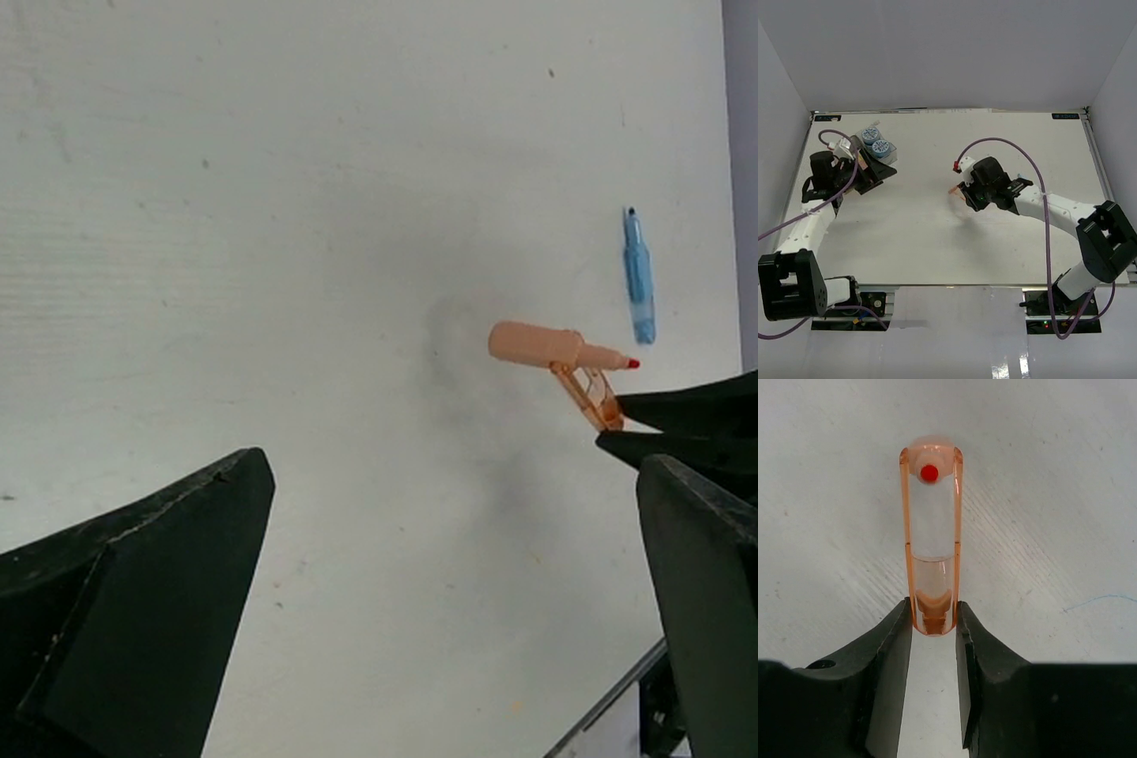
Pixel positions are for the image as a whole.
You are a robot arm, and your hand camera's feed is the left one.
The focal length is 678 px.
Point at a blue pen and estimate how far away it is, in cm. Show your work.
Pixel: (638, 279)
Edges: (631, 207), (646, 343)
Apparent span = √((646 − 631)² + (343 − 207)²) = 137 px
Physical span ≈ 11.6 cm
Depth = focal length × physical span / apparent span = 678 × 11.6 / 137 = 57.4 cm
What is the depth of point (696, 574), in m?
0.11
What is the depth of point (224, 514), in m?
0.12
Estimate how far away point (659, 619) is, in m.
0.62
